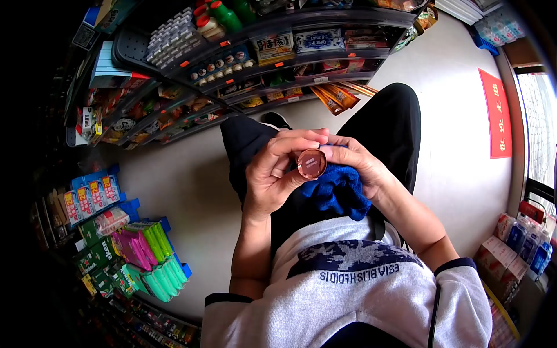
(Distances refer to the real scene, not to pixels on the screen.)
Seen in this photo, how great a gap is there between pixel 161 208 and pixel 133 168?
49.2 centimetres

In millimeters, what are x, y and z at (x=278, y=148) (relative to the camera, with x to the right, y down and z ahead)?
(-17, -34, 168)

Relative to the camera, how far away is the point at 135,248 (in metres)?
0.781

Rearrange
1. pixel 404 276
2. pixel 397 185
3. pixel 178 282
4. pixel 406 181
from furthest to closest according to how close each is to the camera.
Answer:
pixel 178 282, pixel 406 181, pixel 397 185, pixel 404 276

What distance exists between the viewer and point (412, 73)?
0.815m

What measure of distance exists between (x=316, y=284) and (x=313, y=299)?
19mm

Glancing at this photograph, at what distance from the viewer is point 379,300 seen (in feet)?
0.481

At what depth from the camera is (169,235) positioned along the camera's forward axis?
1165 millimetres

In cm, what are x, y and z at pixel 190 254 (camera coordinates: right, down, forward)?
(-86.4, 57.5, 119.4)

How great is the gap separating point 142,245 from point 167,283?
0.340 m

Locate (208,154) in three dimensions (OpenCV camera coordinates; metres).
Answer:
(-0.563, -0.194, 1.036)

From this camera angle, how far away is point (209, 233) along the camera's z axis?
1.156 m

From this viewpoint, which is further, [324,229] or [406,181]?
[406,181]

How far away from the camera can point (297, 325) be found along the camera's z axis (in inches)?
5.70

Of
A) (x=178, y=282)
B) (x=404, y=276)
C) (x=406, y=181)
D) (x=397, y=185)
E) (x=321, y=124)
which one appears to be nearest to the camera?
(x=404, y=276)

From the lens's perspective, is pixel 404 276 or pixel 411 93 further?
pixel 411 93

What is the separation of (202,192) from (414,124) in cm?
121.3

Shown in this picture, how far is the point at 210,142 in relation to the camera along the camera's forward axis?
3.332ft

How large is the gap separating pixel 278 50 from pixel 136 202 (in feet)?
5.465

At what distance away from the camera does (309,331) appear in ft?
0.454

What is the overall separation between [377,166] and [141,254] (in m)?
1.447

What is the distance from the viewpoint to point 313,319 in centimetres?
14.9

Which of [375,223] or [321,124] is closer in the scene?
[375,223]
